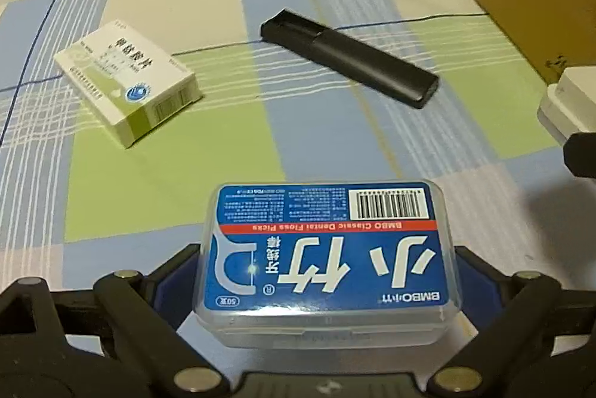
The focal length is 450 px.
1. Along the horizontal axis of the image, is the blue label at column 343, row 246 left or right of the white barcode-printed packet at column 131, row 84?
right
2. From the white plug adapter at column 589, row 97, in which camera directions and by how much does the blue label at column 343, row 246 lie? Left/right, up/down, forward/back please. Answer in centimetres. A rough figure will do.
left 11 / down 5 / back 4
3. Answer farther or closer: relative to the camera, which way must the white plug adapter move to reach the white barcode-printed packet?
farther
